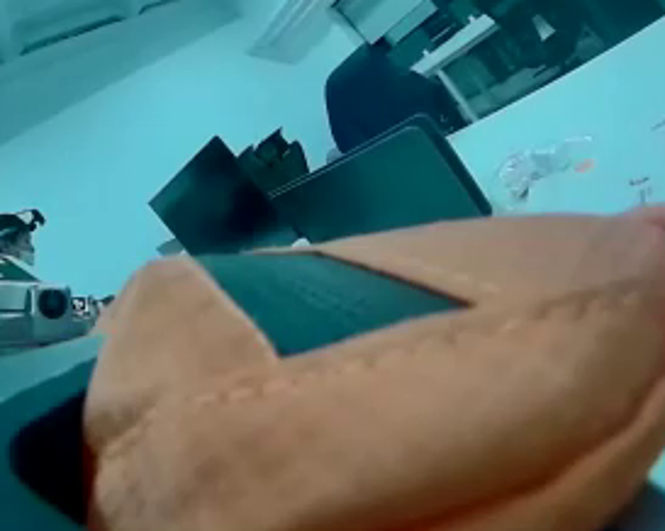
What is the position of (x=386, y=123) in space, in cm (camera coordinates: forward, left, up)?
(132.9, -21.5, 49.6)

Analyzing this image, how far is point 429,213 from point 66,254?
2.63m

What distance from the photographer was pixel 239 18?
3.40 meters

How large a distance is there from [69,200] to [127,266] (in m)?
0.71

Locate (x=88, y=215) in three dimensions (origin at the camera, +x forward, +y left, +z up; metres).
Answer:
(2.414, 1.828, 0.296)

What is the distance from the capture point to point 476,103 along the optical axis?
323.6cm

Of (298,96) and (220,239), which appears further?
(298,96)

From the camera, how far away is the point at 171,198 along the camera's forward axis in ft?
3.24

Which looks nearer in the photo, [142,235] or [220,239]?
[220,239]

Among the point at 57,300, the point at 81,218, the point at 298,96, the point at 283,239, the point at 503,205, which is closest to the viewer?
the point at 57,300

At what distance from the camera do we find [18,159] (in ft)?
6.91

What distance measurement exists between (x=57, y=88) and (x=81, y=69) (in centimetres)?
31.0

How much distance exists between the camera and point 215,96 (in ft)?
10.17

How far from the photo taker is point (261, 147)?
217.2 cm

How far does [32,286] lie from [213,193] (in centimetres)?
69.9

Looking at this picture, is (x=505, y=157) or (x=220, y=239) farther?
(x=220, y=239)

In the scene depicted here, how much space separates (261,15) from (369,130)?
2936mm

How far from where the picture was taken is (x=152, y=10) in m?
2.83

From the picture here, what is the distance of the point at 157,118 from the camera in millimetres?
2774

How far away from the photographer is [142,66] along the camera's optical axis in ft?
8.96

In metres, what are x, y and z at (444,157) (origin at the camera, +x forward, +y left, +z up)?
(0.660, -0.201, 0.177)

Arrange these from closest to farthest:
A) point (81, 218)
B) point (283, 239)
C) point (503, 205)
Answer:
point (503, 205)
point (283, 239)
point (81, 218)

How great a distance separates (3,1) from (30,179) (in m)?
1.47
